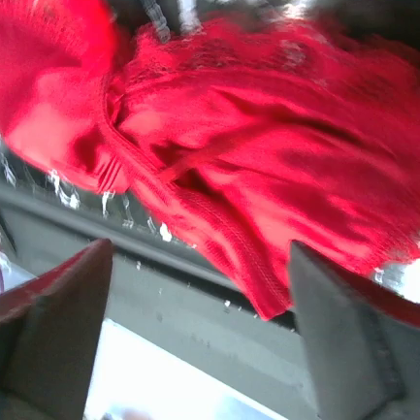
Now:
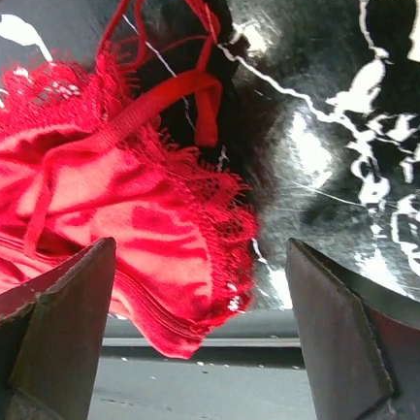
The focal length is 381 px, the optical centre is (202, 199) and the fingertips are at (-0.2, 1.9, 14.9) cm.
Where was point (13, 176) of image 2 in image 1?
[217, 115]
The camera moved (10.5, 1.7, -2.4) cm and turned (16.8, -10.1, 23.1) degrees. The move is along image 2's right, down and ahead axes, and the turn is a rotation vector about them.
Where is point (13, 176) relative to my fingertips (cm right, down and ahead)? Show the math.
In image 1: (217, 115)
Lens distortion: small
With the camera's turn undone = (217, 115) rotated by (-16.8, 10.1, -23.1) degrees = (271, 212)
Parallax in x = 271 - 13 = 258 px
Pixels from centre = 271 - 202 = 69 px
Depth = (focal length * move right - pixels from centre * move ahead) / parallax = (381 * 10.5 - 69 * (-2.4)) / 258 = (4000.5 - (-165.6)) / 258 = 4166.1 / 258 = 16.1 cm
Right of the camera = (x - centre x) * depth / focal length = (13 - 202) * 16.1 / 381 = -8.0 cm
Down from the camera = (y - centre y) * depth / focal length = (176 - 199) * 16.1 / 381 = -1.0 cm
From the fingertips = (right, down, depth) - fingertips = (-8.0, -1.0, 16.1) - (-0.2, 1.9, 14.9) = (-7.8, -2.9, 1.2) cm
Between the fingers? no
